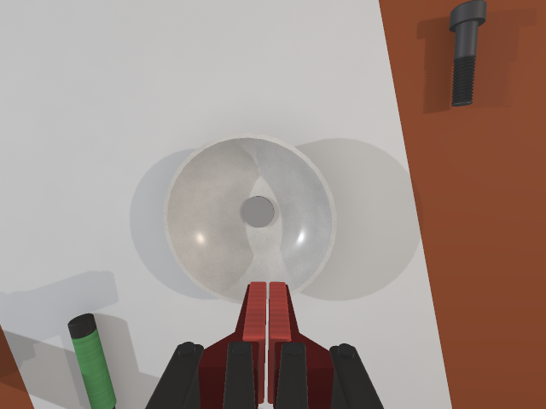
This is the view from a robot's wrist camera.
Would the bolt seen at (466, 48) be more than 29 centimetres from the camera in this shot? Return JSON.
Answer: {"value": false}
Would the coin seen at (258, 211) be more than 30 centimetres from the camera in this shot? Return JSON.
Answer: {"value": false}
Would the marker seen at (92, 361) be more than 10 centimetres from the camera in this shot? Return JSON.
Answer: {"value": true}
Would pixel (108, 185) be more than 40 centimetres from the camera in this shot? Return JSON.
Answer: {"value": false}
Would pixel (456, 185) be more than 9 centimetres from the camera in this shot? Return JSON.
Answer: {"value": true}
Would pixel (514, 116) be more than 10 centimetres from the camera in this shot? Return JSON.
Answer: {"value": true}
